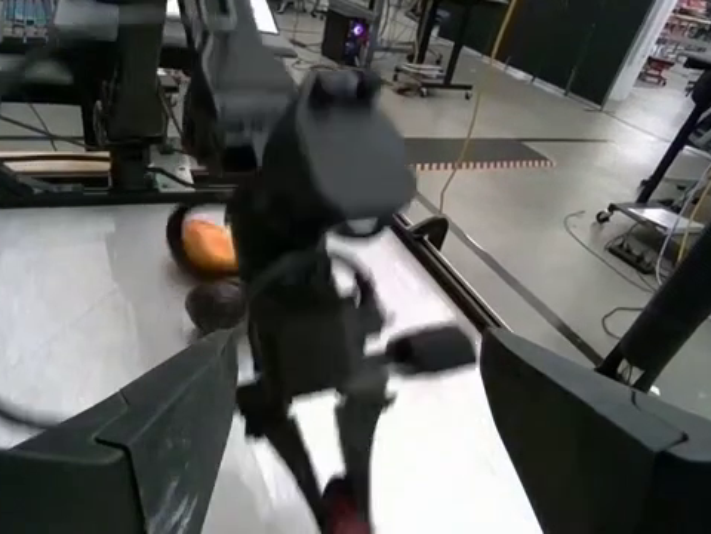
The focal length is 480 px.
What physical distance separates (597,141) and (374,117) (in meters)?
4.92

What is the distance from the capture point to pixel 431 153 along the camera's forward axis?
3.52 m

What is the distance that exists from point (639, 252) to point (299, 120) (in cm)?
299.2

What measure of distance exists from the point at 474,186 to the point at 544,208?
0.44 m

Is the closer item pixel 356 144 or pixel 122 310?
pixel 356 144

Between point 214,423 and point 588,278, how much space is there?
8.901 ft

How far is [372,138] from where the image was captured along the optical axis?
235 mm

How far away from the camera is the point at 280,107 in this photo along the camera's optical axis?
30.4 cm

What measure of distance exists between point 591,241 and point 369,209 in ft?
9.71

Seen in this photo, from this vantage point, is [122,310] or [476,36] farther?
[476,36]

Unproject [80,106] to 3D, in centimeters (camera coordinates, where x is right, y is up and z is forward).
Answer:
(-55.5, 32.5, 92.3)

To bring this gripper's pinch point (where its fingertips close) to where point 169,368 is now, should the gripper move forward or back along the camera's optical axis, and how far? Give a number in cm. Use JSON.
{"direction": "back", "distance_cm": 2.8}

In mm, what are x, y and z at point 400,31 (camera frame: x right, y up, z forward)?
(481, 2568, 5325)

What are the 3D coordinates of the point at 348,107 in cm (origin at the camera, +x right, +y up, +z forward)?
(-0.4, 7.7, 23.5)

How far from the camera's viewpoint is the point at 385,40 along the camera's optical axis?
5.34 m

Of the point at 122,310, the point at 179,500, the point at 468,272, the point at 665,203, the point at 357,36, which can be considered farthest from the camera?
the point at 357,36

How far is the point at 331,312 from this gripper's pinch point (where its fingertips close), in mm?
129

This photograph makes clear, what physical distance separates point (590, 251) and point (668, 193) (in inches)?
43.85

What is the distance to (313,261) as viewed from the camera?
0.26 meters

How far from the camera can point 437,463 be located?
426 mm

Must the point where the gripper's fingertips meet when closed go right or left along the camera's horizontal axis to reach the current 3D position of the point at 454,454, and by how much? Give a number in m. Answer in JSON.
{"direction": "right", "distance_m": 0.086}

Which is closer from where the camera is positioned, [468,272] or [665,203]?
[468,272]

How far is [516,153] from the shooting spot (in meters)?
3.86

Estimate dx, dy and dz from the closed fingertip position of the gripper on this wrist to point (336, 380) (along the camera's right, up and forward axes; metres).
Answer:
(-0.011, -0.040, 0.140)

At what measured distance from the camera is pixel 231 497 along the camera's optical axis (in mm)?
356

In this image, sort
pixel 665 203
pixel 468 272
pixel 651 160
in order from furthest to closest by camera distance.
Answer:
pixel 651 160, pixel 665 203, pixel 468 272

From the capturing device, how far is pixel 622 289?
249.7 cm
